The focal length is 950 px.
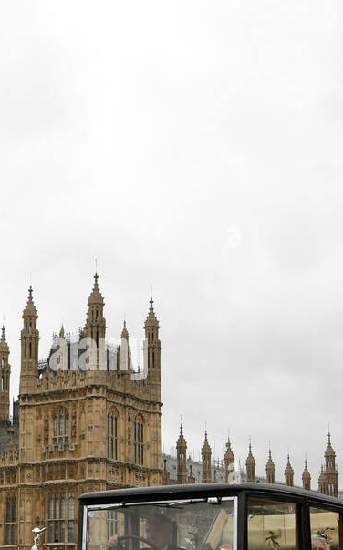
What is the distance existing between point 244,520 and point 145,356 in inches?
1940

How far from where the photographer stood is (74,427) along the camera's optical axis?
51.0 metres

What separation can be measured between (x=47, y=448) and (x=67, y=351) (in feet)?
20.6

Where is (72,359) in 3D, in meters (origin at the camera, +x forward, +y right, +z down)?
(54.09, -5.64, 4.84)

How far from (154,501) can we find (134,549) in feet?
1.23

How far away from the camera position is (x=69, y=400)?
5134 centimetres

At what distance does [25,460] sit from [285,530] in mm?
45694

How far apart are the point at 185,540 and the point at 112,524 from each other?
28.4 inches

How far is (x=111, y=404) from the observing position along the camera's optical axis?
5115 cm

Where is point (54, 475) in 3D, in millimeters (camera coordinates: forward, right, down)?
(50380, -6303, 10814)

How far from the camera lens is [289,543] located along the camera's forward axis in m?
6.97

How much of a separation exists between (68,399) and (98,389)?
222cm

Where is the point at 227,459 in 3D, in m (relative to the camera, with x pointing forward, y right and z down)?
(70.65, 4.23, 13.77)

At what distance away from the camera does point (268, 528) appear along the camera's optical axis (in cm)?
671

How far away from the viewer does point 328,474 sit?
79.7m

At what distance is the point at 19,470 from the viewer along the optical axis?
5116cm

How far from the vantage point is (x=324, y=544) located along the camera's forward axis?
7617mm

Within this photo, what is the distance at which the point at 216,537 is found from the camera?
639 cm
